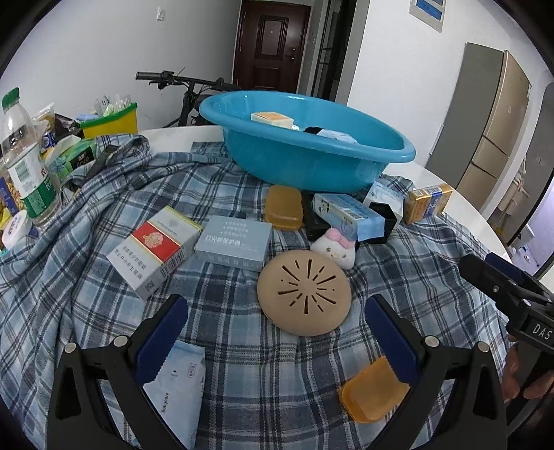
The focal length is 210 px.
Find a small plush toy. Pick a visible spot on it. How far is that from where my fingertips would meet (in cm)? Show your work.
Where the fingertips would meet: pixel (276, 289), depth ≈ 13.1 cm
Small plush toy: pixel (334, 249), depth ≈ 19.8 cm
Ahead = object depth - fingertip depth = 19.8 - 13.1 = 6.7 cm
Right of the fingertips ≈ 5.6 cm
Down from the fingertips ≈ -1.9 cm
Straight-line distance = sqrt(ahead^2 + right^2 + down^2) = sqrt(6.7^2 + 5.6^2 + (-1.9)^2) = 8.9 cm
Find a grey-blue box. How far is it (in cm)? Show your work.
Pixel: (234, 242)
Edge pixels: (200, 234), (268, 249)
Apparent size = sqrt((268 - 200)^2 + (249 - 234)^2) = 70 px
Real size ≈ 6.5 cm
Distance from the camera = focal length * real size / apparent size = 210 * 6.5 / 70 = 19.5 cm
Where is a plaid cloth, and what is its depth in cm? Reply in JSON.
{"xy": [242, 381], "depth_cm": 12.5}
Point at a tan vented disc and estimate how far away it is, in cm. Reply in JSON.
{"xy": [305, 293], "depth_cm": 16.7}
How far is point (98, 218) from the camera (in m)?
0.19
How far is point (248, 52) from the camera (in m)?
2.76
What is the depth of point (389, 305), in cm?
9.1
